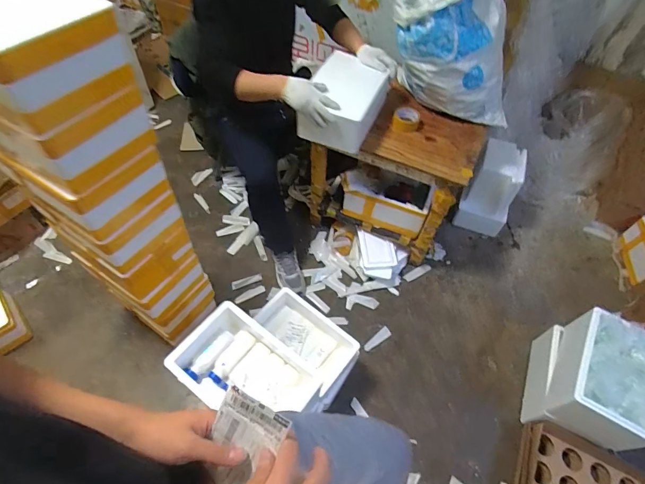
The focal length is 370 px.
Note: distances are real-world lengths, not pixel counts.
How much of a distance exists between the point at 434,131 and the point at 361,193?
350mm

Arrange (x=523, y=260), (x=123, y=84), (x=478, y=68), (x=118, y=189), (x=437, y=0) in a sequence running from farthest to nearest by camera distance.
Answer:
(x=523, y=260) → (x=478, y=68) → (x=437, y=0) → (x=118, y=189) → (x=123, y=84)

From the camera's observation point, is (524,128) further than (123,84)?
Yes

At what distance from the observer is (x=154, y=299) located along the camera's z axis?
1.073 metres

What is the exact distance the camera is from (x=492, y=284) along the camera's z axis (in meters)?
1.595

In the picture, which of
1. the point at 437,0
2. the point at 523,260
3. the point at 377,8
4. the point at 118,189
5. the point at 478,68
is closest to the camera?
the point at 118,189

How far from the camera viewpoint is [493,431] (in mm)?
1271

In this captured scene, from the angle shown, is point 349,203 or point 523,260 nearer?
point 349,203

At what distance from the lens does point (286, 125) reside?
1.465 meters

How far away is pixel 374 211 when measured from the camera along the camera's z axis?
4.916ft

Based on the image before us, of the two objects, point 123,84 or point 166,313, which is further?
point 166,313

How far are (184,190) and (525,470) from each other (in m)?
1.777

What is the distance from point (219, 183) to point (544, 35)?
5.040 feet

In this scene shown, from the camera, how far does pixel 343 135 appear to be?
1.181 m

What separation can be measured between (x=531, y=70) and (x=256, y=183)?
4.159ft

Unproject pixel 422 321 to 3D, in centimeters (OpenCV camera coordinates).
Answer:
(40.5, 32.3, 149.4)

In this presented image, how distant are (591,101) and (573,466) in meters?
1.700

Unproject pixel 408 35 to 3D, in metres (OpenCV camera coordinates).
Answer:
(0.263, -0.635, 1.134)

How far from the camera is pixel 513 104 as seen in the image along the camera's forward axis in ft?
5.233

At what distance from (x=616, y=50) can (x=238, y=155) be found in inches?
73.55

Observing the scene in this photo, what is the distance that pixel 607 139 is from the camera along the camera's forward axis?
6.157 ft

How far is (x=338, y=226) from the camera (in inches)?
66.24

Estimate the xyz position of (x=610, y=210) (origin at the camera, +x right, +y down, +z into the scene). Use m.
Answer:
(1.363, -0.147, 1.748)
